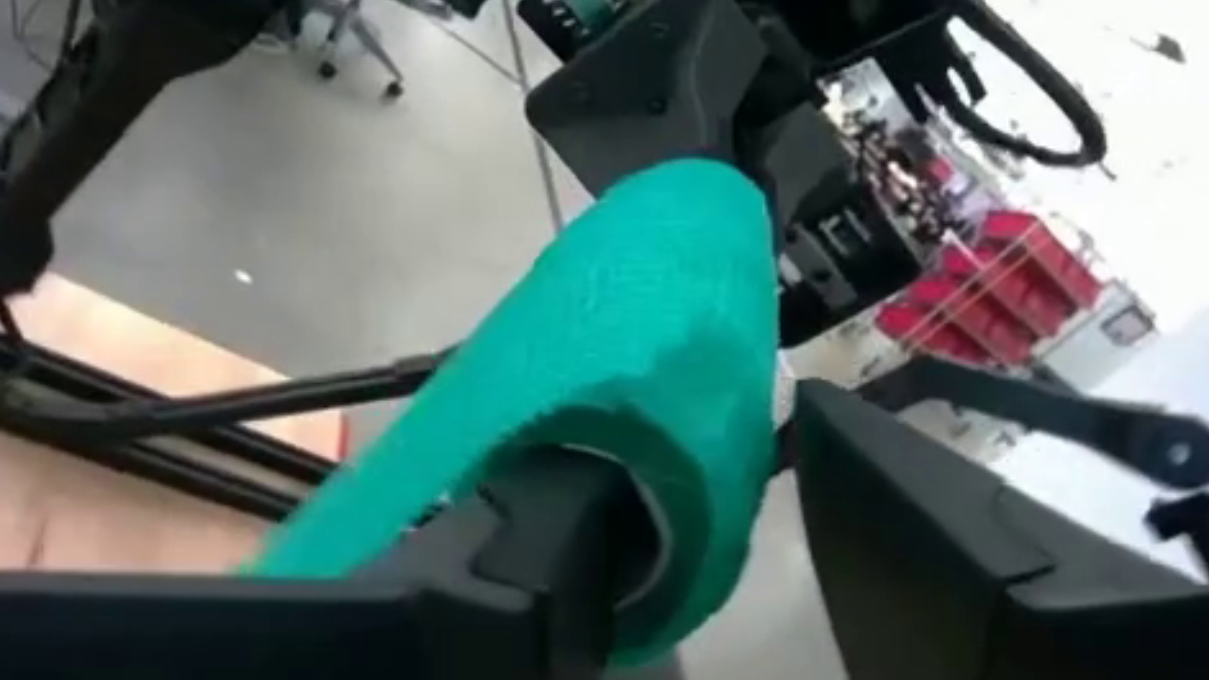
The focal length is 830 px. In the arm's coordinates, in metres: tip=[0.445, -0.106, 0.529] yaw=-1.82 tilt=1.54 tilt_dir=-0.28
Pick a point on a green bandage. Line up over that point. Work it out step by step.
Green bandage: at (617, 357)
Going straight down, the gripper lands: below the image
Gap right in the image ≈ -0.018 m
Gap up in the image ≈ -0.013 m (as if seen from straight overhead; perspective puts the point's pixel above the landing spot)
Image right, in the arm's axes = (cos(yaw), sin(yaw)) = (cos(-1.82), sin(-1.82)) = (-0.247, -0.969)
Image up, in the arm's axes = (-sin(yaw), cos(yaw)) = (0.969, -0.247)
Move = gap right × image right + gap up × image up = -0.018 × (-0.247, -0.969) + (-0.013) × (0.969, -0.247) = (-0.008, 0.021) m
New position = tip + move = (0.445, -0.106) + (-0.008, 0.021) = (0.437, -0.085) m
Distance to move = √((-0.008)² + 0.021²) = 0.022 m
Lined up before moving (within 0.02 m)? 0.022 ≥ 0.02, so no
